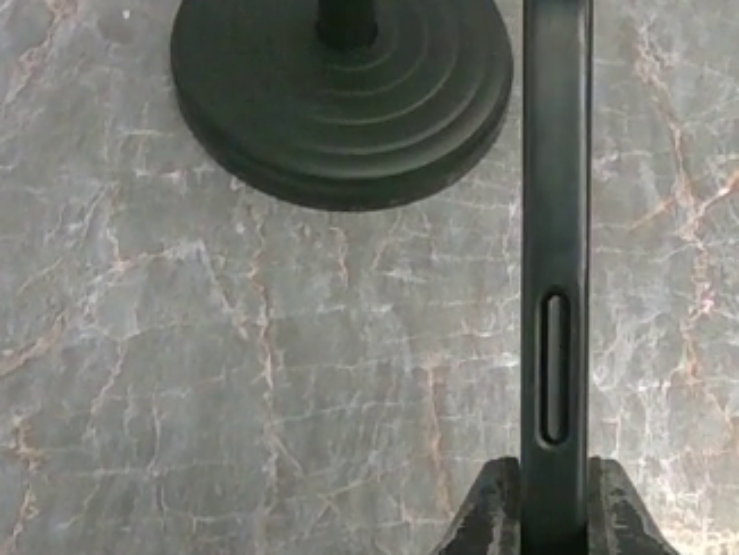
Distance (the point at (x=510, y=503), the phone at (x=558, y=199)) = 3.8 centimetres
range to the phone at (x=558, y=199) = 10.6 centimetres
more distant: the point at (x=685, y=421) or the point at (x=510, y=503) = the point at (x=685, y=421)
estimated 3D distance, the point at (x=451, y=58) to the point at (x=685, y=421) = 14.4 centimetres
